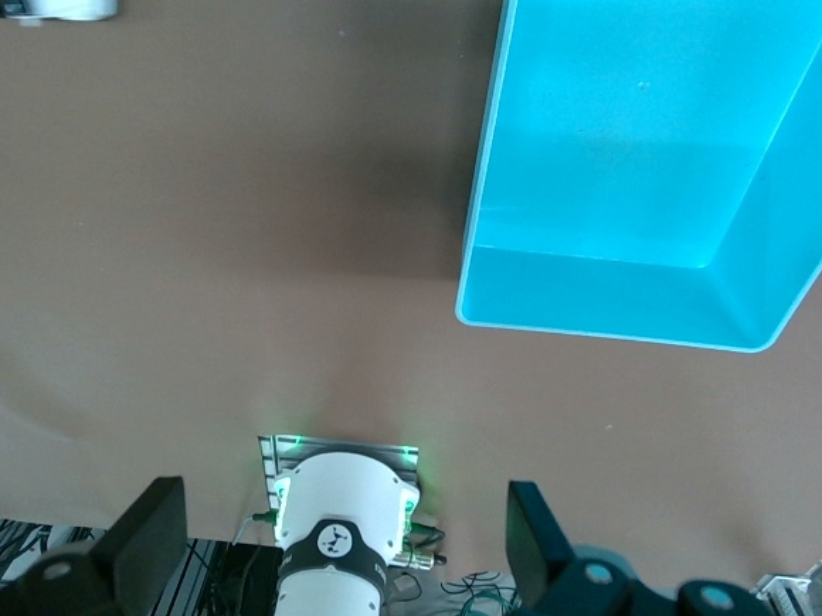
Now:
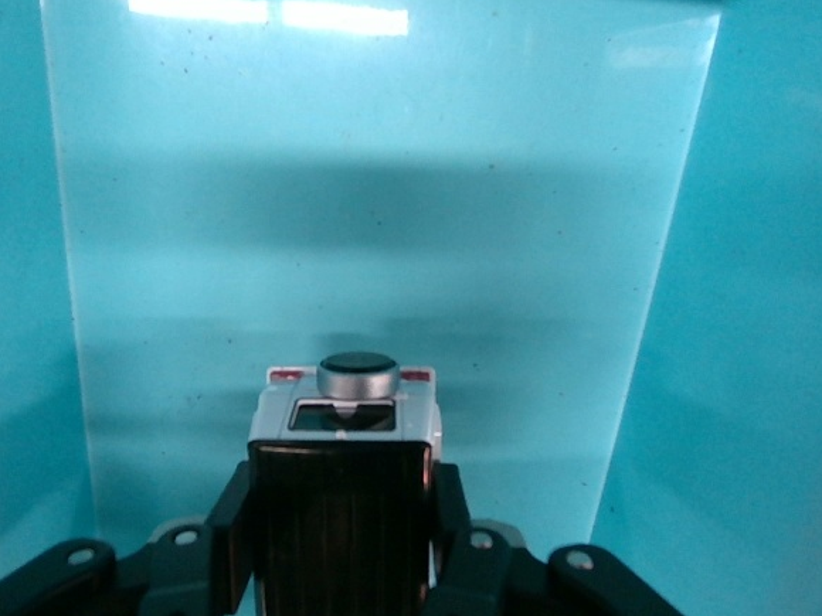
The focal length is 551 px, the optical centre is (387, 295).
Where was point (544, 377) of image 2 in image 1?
[742, 92]
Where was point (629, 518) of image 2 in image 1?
[774, 177]
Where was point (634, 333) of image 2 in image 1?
[805, 67]
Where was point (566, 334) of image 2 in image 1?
[762, 66]
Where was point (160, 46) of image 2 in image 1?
out of view
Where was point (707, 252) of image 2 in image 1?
out of view
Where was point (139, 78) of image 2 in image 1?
out of view
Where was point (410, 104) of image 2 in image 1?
out of view
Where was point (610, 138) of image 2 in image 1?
out of view
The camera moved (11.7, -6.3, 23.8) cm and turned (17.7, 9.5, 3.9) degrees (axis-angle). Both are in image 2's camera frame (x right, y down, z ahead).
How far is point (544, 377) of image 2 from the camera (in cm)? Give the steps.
Match in image 1: (742, 92)
Lens distortion: small
Without the rotation = (742, 92) rotated by (-17.7, -9.5, -3.9) degrees = (600, 262)
Parallax in y = 262 - 377 = -115 px
Pixels from centre = 262 - 295 = -33 px
Depth = (focal length * move down - pixels from centre * move ahead) / parallax = (551 * (-6.3) - (-33) * 23.8) / (-115) = (-3471.3 - (-785.4)) / (-115) = -2685.9 / (-115) = 23.4 cm
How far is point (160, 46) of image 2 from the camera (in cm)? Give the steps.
Match in image 1: out of view, so can't triangulate
Depth by eye ~ 17.2 cm
